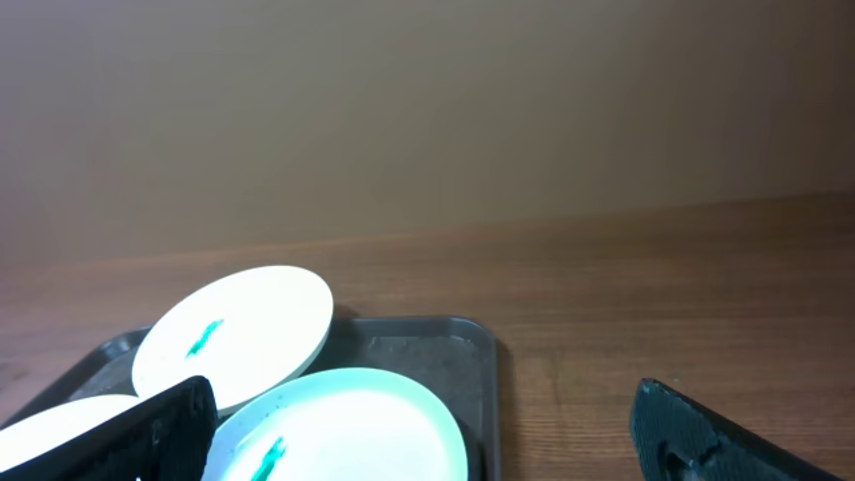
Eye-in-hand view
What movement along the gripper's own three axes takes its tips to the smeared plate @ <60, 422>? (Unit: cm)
29.6cm to the left, 21.0cm down, 18.1cm forward.
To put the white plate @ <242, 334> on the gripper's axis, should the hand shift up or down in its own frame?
Down.
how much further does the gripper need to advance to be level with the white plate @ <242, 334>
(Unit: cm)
Approximately 28.0cm.
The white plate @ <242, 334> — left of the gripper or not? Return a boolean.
True
